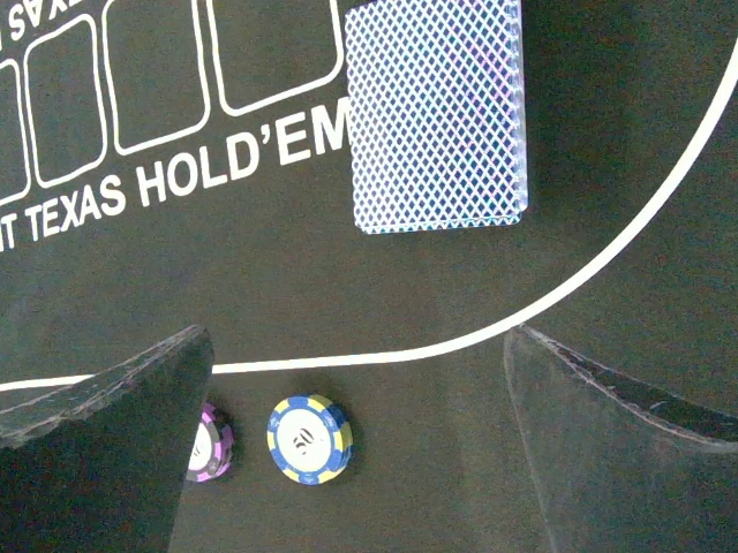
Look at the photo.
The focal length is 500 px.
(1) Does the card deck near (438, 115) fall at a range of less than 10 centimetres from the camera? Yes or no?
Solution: No
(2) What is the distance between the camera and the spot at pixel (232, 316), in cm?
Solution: 24.8 centimetres
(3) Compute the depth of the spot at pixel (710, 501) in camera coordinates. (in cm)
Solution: 6.2 centimetres
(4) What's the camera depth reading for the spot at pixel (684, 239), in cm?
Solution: 16.6 centimetres
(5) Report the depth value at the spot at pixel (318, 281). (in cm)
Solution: 22.7 centimetres
